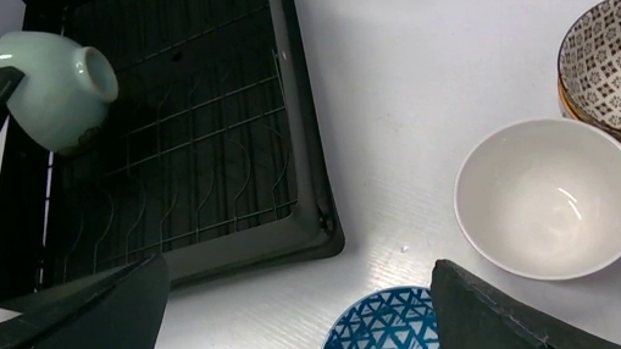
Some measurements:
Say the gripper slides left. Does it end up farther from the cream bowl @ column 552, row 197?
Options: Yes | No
Yes

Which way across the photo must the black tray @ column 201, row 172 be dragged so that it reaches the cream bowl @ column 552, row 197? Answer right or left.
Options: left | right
right

